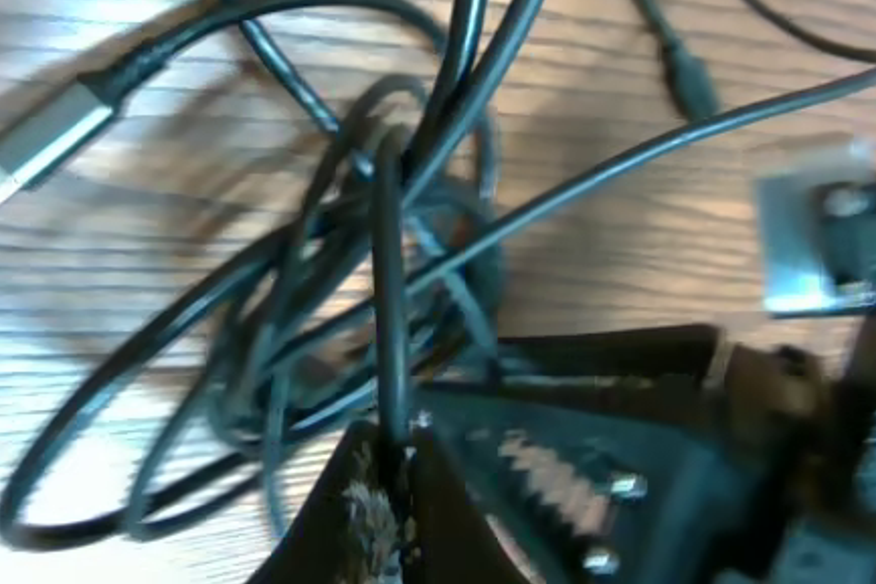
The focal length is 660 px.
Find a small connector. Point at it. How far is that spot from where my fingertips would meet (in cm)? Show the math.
Where the fingertips would meet: pixel (396, 456), depth ≈ 9.5 cm
Small connector: pixel (57, 130), depth ≈ 13.8 cm
Ahead = object depth − fingertip depth = 13.8 − 9.5 = 4.3 cm
Right of the fingertips ≈ -7.2 cm
Down from the fingertips ≈ -5.4 cm
Distance = √(ahead² + right² + down²) = √(4.3² + (-7.2)² + (-5.4)²) = 10.0 cm
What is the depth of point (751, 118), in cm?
24.9
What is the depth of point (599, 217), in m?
0.237
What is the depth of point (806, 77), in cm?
27.7
